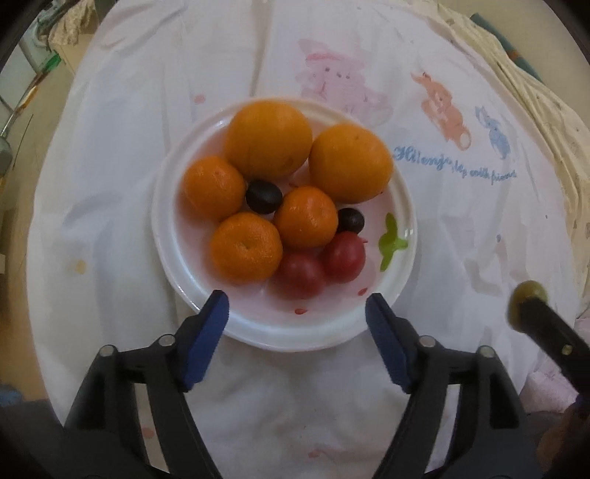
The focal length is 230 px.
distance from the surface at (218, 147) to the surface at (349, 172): 4 inches
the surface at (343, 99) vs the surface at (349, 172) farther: the surface at (343, 99)
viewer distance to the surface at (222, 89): 7 inches
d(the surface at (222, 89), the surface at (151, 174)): 4 inches
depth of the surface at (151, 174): 6 inches
